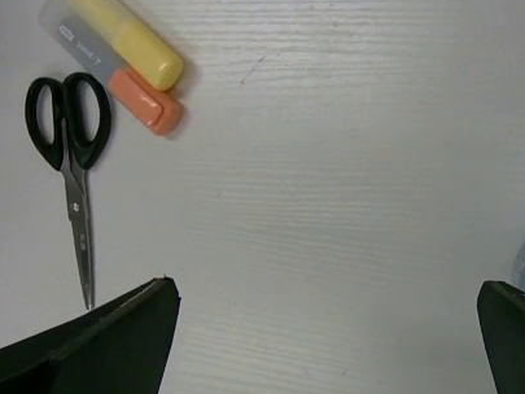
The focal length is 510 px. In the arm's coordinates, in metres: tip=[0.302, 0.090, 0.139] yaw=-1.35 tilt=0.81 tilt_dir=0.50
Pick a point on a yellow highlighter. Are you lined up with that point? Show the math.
Yellow highlighter: at (131, 39)
Spot straight below the gripper: (399, 235)
Gap right in the image ≈ -0.157 m
Gap up in the image ≈ 0.115 m
Image right, in the arm's axes = (cos(yaw), sin(yaw)) = (cos(-1.35), sin(-1.35)) = (0.219, -0.976)
Image up, in the arm's axes = (-sin(yaw), cos(yaw)) = (0.976, 0.219)
Move = gap right × image right + gap up × image up = -0.157 × (0.219, -0.976) + 0.115 × (0.976, 0.219) = (0.078, 0.178) m
Target = tip + move = (0.302, 0.090) + (0.078, 0.178) = (0.380, 0.268) m
Length of the move = √(0.078² + 0.178²) = 0.194 m
Lined up (within 0.02 m)? 0.194 ≥ 0.02, so no
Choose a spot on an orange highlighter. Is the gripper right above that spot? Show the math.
Orange highlighter: at (152, 105)
Spot straight below the gripper: (399, 235)
Gap right in the image ≈ -0.145 m
Gap up in the image ≈ 0.077 m
Image right, in the arm's axes = (cos(yaw), sin(yaw)) = (cos(-1.35), sin(-1.35)) = (0.219, -0.976)
Image up, in the arm's axes = (-sin(yaw), cos(yaw)) = (0.976, 0.219)
Move = gap right × image right + gap up × image up = -0.145 × (0.219, -0.976) + 0.077 × (0.976, 0.219) = (0.043, 0.158) m
Target = tip + move = (0.302, 0.090) + (0.043, 0.158) = (0.345, 0.248) m
Length of the move = √(0.043² + 0.158²) = 0.164 m
Lined up (within 0.02 m)? 0.164 ≥ 0.02, so no
